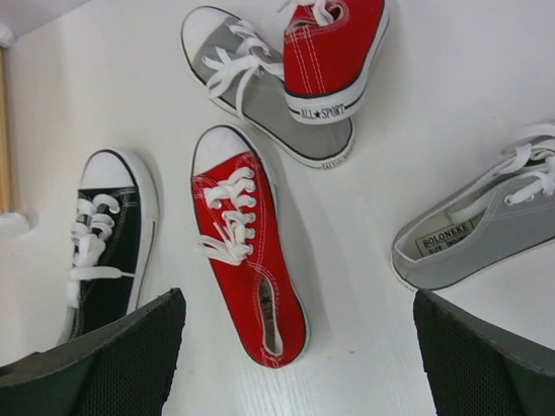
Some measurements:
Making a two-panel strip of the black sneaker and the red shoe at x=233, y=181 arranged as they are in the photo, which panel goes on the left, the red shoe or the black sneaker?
the black sneaker

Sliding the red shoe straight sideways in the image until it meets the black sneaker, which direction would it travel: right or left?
left

